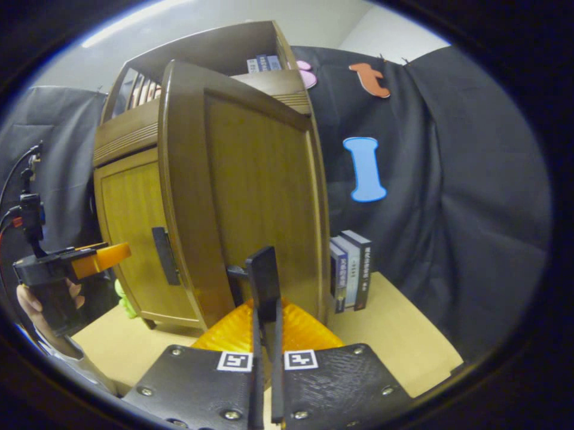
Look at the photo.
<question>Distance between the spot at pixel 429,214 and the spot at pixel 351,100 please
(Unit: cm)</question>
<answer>53.7</answer>
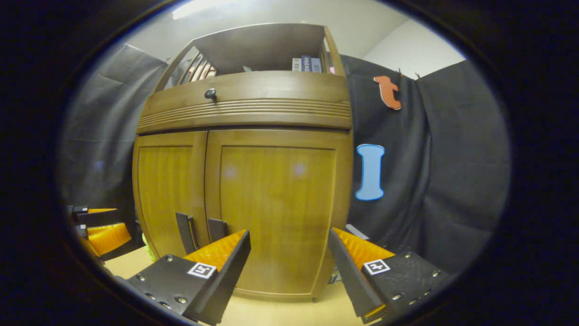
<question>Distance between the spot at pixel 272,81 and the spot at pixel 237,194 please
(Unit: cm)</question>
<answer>26.7</answer>
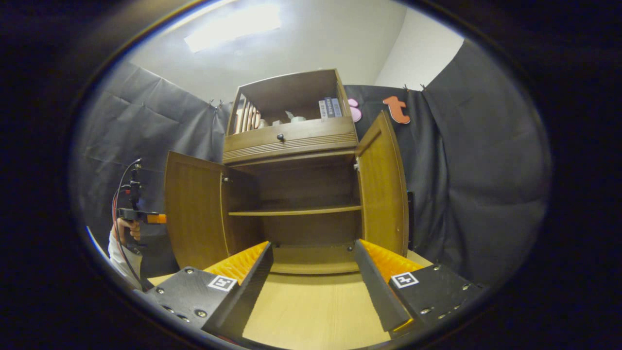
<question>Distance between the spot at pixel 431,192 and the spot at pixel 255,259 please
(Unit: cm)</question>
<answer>109.9</answer>
